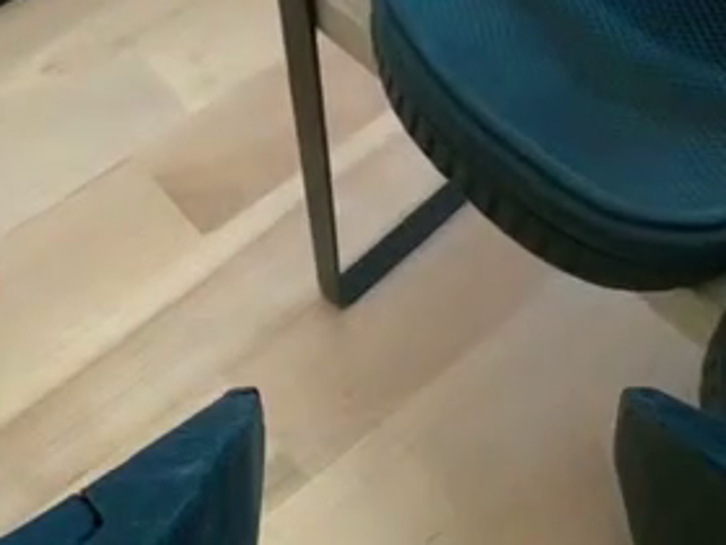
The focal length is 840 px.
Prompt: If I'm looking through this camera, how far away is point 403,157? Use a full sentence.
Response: Seen from the camera, point 403,157 lies at a depth of 31.8 cm.

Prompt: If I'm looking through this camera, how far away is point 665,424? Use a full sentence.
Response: Seen from the camera, point 665,424 lies at a depth of 8.9 cm.

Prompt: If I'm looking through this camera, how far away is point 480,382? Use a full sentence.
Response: Seen from the camera, point 480,382 lies at a depth of 28.2 cm.

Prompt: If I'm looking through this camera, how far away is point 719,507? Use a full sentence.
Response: Seen from the camera, point 719,507 lies at a depth of 7.5 cm.

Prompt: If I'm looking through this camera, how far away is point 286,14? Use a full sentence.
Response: Seen from the camera, point 286,14 lies at a depth of 17.2 cm.

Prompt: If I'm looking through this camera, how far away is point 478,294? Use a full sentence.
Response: Seen from the camera, point 478,294 lies at a depth of 29.6 cm.

